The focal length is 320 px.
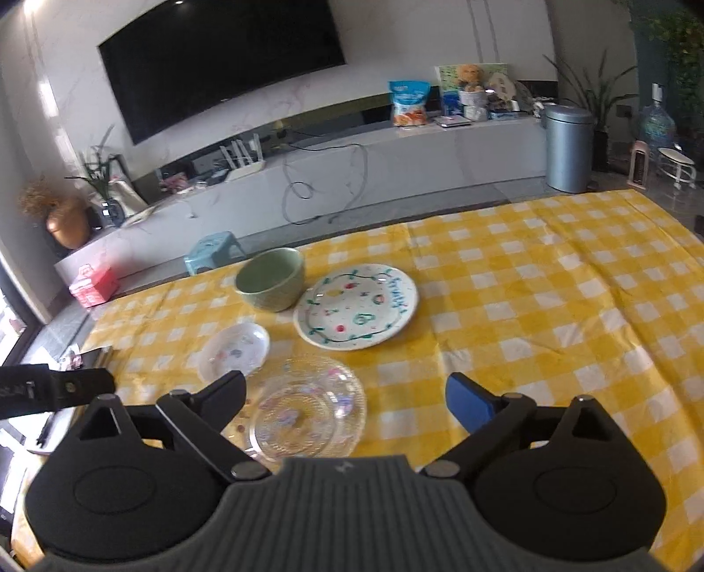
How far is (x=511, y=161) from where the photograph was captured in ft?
4.319

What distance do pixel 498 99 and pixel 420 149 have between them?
1.657ft

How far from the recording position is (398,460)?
2.31 inches

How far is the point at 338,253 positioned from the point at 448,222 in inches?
6.85

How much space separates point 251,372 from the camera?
0.324 m

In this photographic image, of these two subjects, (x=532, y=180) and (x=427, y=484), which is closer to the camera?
(x=427, y=484)

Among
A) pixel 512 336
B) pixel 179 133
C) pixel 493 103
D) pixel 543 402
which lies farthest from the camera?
pixel 179 133

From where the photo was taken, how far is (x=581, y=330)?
0.888 feet

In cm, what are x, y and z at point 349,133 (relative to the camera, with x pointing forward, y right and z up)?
(146.8, 1.4, 79.0)

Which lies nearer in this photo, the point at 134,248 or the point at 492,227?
the point at 492,227

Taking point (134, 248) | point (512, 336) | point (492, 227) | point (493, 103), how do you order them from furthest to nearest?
point (134, 248) > point (493, 103) > point (492, 227) > point (512, 336)

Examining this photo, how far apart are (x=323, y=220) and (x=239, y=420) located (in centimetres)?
126.8

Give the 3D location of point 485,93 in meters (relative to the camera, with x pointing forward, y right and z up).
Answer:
(1.208, 0.637, 0.932)

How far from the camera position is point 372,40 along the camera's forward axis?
1.170 metres

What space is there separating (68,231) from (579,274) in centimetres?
234.1

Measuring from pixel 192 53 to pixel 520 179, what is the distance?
166.3 cm

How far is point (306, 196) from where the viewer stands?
1424mm

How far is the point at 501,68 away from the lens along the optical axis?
1.205m

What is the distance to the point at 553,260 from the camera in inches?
14.02

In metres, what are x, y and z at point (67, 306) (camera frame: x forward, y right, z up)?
(1.675, -1.925, -0.064)

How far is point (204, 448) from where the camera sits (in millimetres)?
63

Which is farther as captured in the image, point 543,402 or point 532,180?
point 532,180

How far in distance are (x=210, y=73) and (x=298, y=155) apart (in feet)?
1.965
